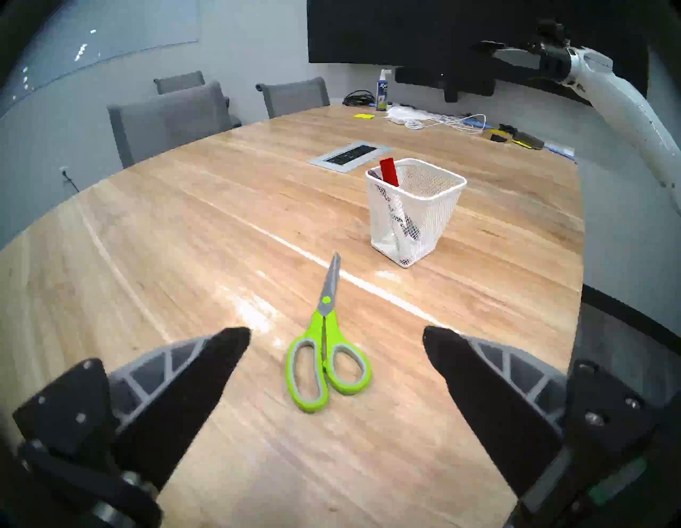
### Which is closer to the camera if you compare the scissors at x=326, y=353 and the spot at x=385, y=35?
the scissors at x=326, y=353

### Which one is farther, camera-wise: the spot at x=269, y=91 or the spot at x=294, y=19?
the spot at x=294, y=19

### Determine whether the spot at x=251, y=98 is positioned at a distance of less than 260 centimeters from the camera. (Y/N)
Y

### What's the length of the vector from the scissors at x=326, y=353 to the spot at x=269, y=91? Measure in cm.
121.2 centimeters

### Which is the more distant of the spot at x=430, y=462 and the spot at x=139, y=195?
the spot at x=139, y=195

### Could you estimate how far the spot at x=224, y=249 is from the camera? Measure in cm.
37.4 centimeters

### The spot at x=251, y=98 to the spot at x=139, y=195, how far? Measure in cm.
190.6 centimeters

